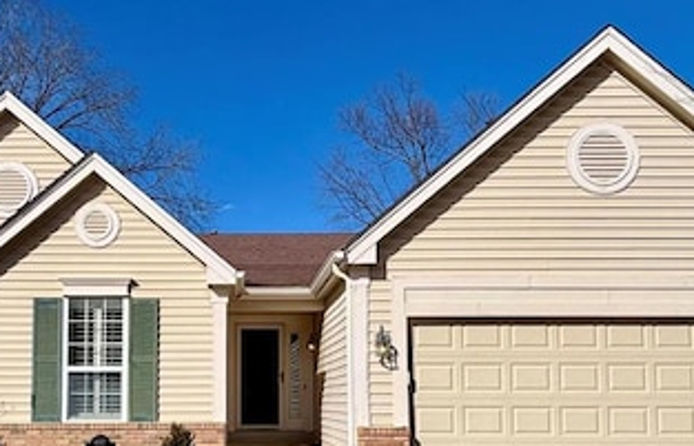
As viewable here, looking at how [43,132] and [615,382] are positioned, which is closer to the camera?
[615,382]

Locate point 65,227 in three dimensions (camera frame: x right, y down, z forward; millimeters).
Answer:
(-4153, 43, 10481)

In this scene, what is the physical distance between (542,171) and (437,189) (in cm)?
137

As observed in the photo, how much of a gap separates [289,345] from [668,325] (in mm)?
7156

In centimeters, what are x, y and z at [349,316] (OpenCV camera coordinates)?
(1, 119, 950)

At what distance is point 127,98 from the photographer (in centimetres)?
2372

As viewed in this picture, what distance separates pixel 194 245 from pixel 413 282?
327cm

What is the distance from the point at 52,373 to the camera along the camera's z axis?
9980mm

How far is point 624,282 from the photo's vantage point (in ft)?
32.9

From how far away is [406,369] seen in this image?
940 cm

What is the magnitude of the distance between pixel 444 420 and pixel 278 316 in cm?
615

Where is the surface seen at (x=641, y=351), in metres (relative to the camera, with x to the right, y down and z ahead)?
(3.64, 1.66, 10.01)

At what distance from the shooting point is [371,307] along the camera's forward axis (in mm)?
9511

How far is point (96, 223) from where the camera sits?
1058 centimetres

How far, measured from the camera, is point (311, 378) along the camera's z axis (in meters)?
14.6

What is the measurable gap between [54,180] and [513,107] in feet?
22.3

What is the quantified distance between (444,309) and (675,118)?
3.85 metres

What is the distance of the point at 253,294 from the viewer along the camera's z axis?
12.4 metres

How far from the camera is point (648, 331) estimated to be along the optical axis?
33.0ft
